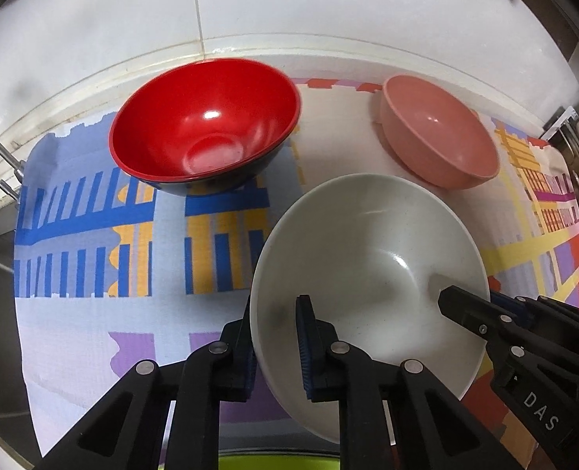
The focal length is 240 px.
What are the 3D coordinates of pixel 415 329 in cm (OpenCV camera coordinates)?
(7.8, 5.7, 12.6)

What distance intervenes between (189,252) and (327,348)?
10.6 cm

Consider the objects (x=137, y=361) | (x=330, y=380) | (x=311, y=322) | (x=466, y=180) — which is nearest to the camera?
(x=330, y=380)

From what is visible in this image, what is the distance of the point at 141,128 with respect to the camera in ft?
0.42

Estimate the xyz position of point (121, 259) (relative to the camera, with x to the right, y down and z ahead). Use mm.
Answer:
(-115, 17, 137)

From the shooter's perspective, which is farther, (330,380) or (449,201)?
(449,201)

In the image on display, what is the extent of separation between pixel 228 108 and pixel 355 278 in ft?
0.48

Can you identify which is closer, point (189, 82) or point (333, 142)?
point (189, 82)

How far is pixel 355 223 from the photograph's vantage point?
5.20 inches

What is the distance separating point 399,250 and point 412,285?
2.4 centimetres

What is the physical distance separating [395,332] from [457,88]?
1.039 ft

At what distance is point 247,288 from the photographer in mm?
140

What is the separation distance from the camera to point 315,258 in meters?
0.13

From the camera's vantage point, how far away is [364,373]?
0.207ft

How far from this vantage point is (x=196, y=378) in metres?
0.06

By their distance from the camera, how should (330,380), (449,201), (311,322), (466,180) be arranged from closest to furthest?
1. (330,380)
2. (311,322)
3. (466,180)
4. (449,201)

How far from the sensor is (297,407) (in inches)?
2.79

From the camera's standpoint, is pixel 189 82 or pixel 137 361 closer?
pixel 137 361

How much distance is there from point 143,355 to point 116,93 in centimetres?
24.3

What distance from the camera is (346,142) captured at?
189 millimetres

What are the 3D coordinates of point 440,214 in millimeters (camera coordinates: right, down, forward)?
(83, -11, 114)

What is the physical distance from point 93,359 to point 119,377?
2.6 cm

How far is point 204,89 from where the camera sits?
14.7 centimetres
